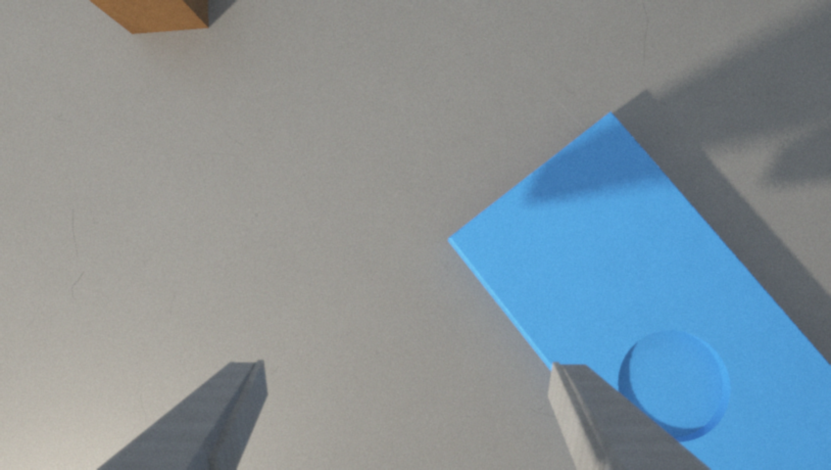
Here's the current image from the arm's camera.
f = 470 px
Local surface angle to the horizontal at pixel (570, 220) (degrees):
0 deg
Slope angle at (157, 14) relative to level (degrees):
90 deg
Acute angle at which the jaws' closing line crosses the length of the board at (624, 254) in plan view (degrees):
52 deg
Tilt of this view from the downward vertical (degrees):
6 deg
